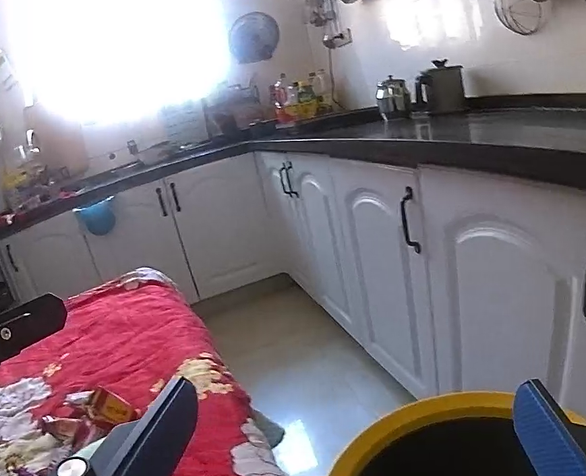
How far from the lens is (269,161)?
1.655m

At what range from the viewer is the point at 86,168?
2.106m

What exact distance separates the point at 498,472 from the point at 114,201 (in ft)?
5.553

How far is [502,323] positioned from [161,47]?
2.229 m

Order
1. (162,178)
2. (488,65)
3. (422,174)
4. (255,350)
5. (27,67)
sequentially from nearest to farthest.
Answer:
1. (422,174)
2. (488,65)
3. (255,350)
4. (162,178)
5. (27,67)

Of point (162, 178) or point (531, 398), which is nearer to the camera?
point (531, 398)

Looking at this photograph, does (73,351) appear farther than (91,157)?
No

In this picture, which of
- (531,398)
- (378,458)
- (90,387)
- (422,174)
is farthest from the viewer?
(422,174)

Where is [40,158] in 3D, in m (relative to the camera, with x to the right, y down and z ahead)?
(-1.297, -0.420, 1.801)

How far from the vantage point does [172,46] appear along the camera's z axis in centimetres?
210.5

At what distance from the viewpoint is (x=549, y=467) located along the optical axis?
0.237 feet

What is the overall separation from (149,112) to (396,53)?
4.455 ft

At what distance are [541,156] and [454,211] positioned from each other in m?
0.235

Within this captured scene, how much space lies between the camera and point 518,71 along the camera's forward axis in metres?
0.989

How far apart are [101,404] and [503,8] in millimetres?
1229

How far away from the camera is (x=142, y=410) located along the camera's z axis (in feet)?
1.320

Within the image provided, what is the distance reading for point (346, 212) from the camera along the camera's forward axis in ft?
3.399

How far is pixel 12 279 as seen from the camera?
157.3cm

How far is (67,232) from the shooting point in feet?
5.303

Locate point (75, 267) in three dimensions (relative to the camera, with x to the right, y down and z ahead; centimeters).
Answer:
(-97.2, 10.9, 165.7)

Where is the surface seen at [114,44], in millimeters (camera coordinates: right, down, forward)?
(-1044, -1104, 2020)

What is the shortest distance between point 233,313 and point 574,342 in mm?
1581

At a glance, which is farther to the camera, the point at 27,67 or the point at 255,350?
the point at 27,67
